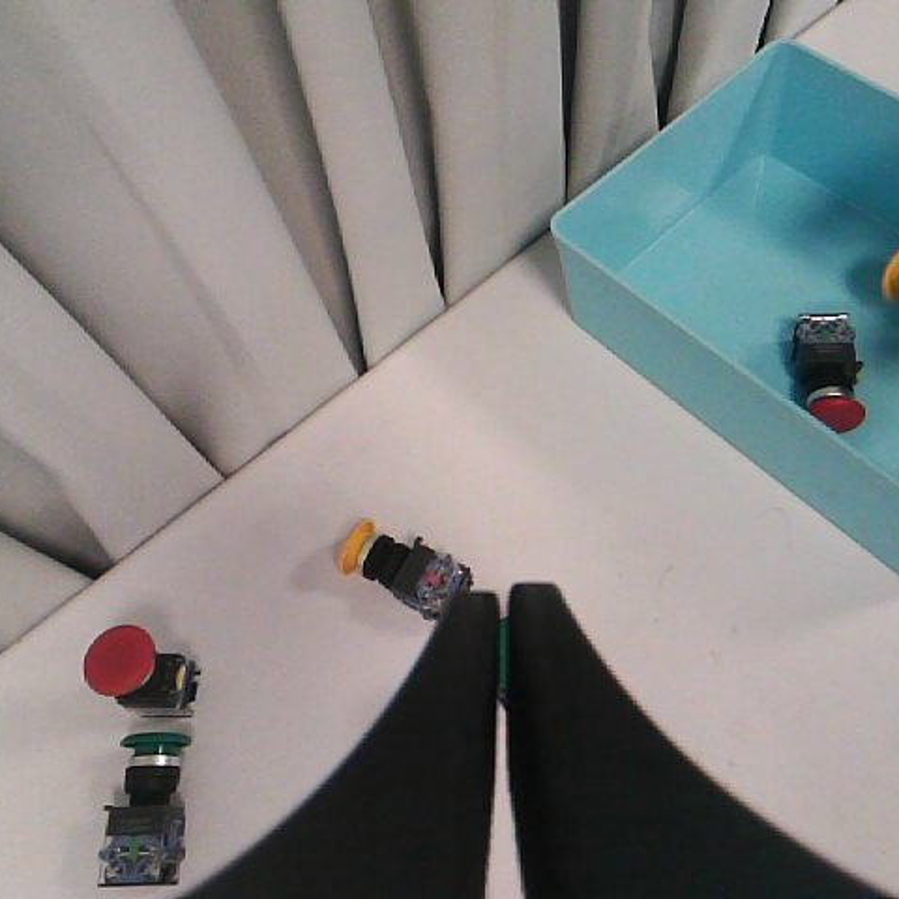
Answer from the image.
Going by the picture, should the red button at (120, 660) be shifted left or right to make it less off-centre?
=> right
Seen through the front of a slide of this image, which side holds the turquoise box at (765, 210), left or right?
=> right
